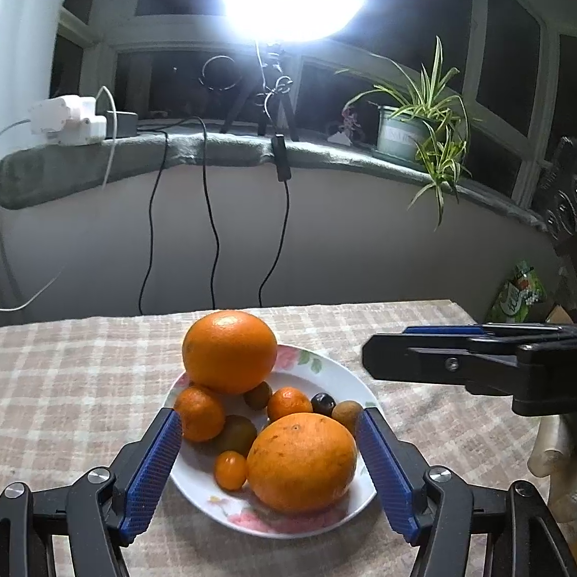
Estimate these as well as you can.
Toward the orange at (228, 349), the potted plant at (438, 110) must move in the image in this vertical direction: down.
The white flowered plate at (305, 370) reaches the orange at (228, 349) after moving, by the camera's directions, 2 inches left, 1 inch up and 3 inches back.
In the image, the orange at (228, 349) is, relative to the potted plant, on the left.
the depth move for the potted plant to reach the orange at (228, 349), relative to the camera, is closer
